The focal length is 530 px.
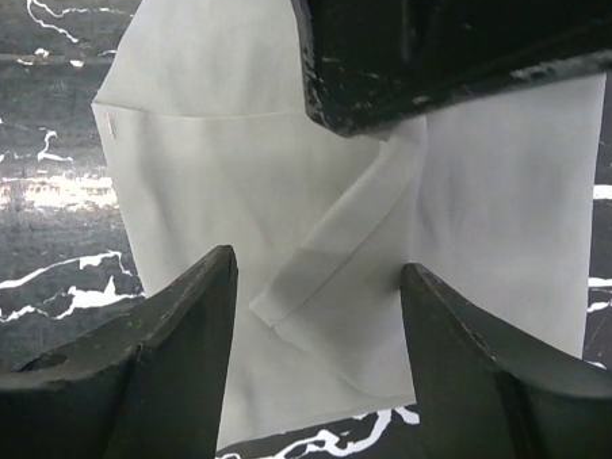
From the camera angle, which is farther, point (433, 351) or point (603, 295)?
point (603, 295)

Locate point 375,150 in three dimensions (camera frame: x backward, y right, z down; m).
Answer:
(-0.185, 0.025, -0.028)

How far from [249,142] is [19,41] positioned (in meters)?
0.079

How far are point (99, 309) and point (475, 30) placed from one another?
0.504 feet

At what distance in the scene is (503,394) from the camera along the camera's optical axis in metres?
0.067

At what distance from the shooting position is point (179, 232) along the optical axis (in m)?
0.181

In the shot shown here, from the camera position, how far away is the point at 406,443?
20.4cm

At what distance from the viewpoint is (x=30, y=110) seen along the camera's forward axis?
6.69 inches

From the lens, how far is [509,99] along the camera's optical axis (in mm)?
187

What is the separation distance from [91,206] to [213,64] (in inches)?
2.44

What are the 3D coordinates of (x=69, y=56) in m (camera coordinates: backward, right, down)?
(-0.169, -0.076, -0.056)

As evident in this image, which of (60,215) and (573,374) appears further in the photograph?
(60,215)

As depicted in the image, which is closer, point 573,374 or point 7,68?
point 573,374

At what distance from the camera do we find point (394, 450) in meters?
0.204

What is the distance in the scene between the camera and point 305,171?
18.3cm

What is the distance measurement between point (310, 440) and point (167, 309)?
0.388ft

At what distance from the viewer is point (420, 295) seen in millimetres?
120

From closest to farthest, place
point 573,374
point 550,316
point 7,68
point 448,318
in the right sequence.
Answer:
1. point 573,374
2. point 448,318
3. point 7,68
4. point 550,316

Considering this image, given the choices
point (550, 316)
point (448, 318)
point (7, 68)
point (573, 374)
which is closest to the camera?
point (573, 374)

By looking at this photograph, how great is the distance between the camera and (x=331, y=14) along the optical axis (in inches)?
3.60

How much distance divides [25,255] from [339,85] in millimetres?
129

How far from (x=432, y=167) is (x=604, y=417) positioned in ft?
0.489

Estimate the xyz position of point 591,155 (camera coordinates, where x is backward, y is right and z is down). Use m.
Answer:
(-0.194, 0.107, -0.028)
